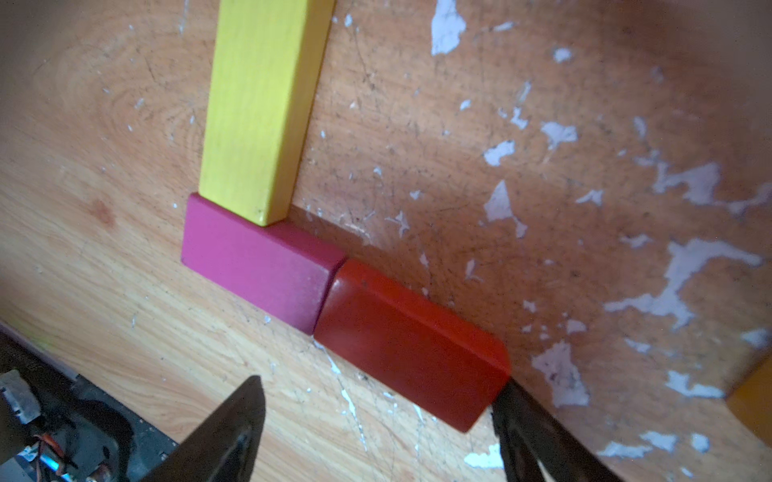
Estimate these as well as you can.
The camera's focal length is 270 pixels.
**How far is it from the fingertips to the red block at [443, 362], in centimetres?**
~2.6 cm

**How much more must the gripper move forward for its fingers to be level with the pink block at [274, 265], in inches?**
~0.7 in

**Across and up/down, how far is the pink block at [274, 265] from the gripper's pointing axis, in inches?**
left: 1.4 in, then up: 1.5 in

